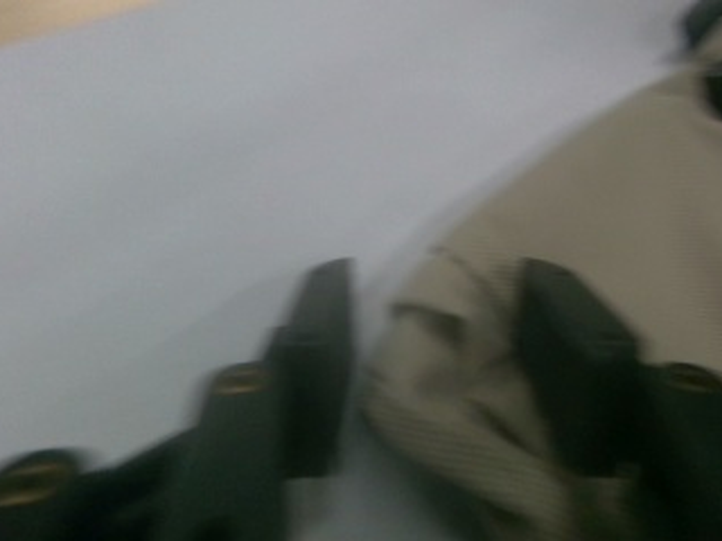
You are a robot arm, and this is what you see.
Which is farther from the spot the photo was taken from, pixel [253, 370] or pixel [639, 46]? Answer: pixel [639, 46]
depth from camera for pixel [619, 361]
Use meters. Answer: 0.065
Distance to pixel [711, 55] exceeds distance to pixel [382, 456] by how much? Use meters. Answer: 0.086
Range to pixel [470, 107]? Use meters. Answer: 0.142
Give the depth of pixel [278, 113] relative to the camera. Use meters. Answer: 0.140
